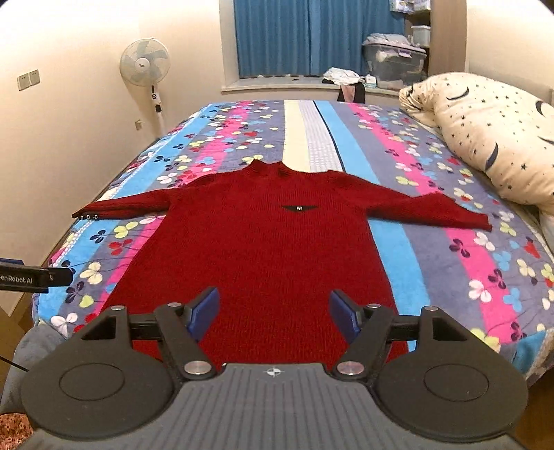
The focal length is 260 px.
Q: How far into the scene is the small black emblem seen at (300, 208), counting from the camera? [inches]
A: 23.9 inches
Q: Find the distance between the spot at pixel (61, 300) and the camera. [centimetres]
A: 41.0 centimetres
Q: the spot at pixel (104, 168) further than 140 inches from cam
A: no
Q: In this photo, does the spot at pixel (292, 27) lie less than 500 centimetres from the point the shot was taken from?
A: yes
